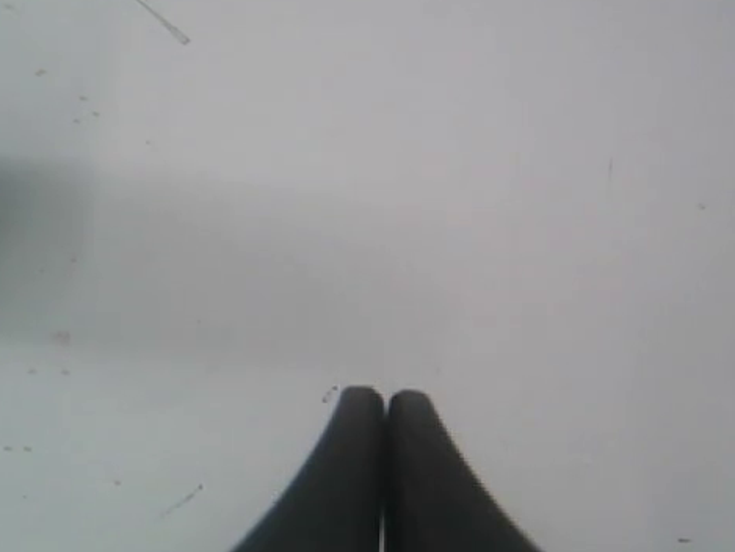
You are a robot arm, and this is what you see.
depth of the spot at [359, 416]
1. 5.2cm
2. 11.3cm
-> 2
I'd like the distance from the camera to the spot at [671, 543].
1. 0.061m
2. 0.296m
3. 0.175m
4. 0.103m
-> 2
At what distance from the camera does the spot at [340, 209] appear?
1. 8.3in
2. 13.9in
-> 2
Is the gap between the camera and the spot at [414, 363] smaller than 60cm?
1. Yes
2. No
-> 1
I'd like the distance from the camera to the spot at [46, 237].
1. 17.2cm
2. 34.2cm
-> 2
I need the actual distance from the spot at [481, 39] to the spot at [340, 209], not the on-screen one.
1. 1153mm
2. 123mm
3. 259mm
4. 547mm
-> 2
